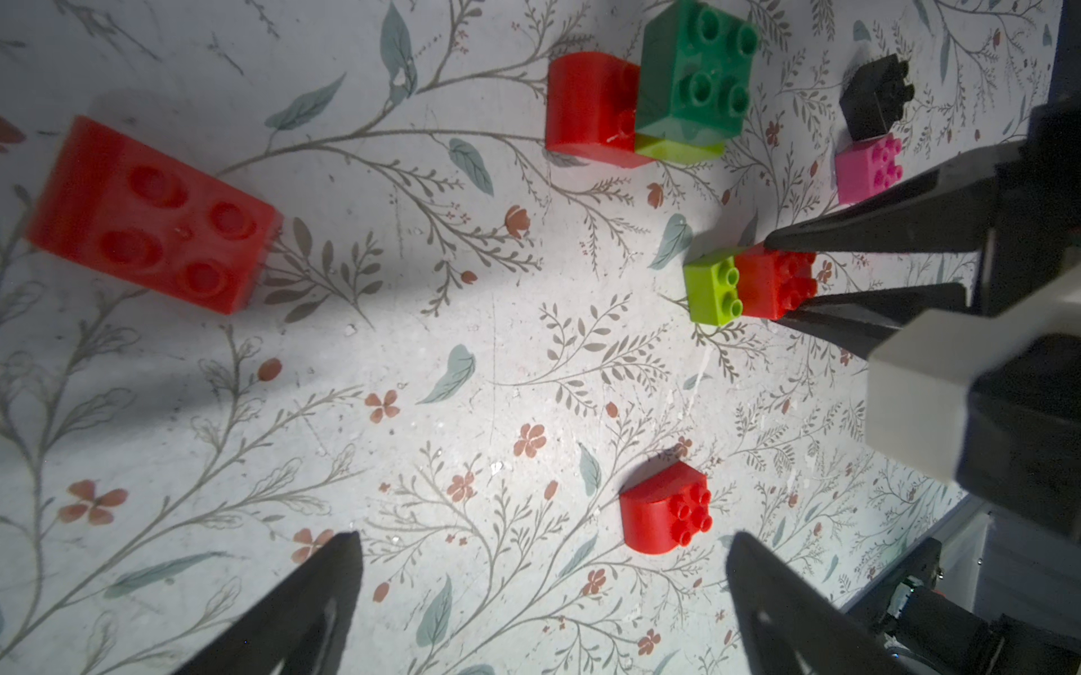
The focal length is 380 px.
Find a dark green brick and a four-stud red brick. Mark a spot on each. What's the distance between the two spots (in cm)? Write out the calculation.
Dark green brick: pixel (696, 69), depth ≈ 12.0 cm
Four-stud red brick: pixel (151, 220), depth ≈ 9.6 cm
Gap in the image plane ≈ 15.7 cm
Depth gap = 12.0 - 9.6 = 2.4 cm
Straight-line distance = √(gap in the image plane² + depth gap²) = √(15.7² + 2.4²) = 15.9 cm
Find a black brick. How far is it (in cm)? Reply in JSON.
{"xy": [875, 96], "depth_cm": 23.6}
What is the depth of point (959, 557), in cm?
51.6
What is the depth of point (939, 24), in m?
0.288
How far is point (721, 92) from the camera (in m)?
0.124
